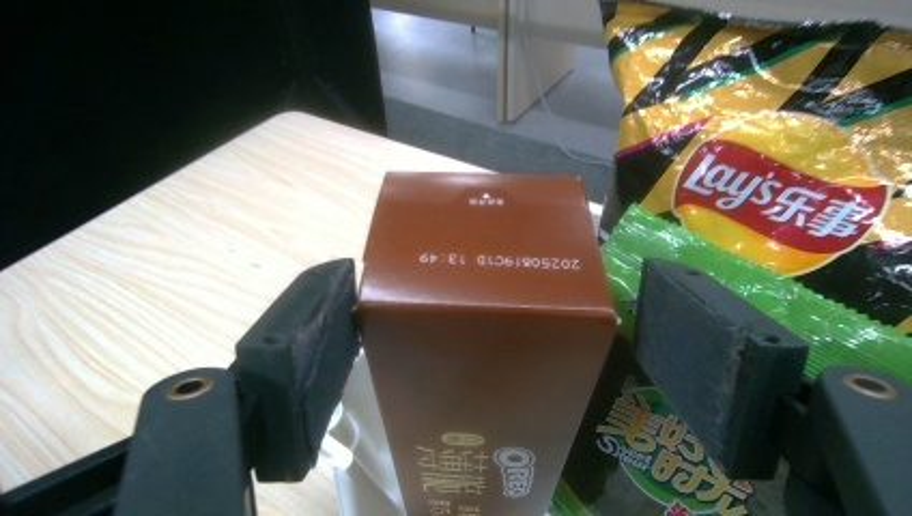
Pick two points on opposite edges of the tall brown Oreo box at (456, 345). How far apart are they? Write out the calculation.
Actual size ≈ 4.5 cm
Endpoints: (364, 345), (609, 345)
Apparent size = 609 − 364 = 245 px
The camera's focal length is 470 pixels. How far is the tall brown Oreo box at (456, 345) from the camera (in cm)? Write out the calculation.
Distance from the camera = focal length × actual size / apparent size = 470 × 4.5 / 245 = 8.6 cm
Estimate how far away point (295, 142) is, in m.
0.513
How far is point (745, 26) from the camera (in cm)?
15.9
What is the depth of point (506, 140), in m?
1.703
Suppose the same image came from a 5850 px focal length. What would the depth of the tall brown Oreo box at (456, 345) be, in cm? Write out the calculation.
Distance from the camera = focal length × actual size / apparent size = 5850 × 4.5 / 245 = 107.4 cm
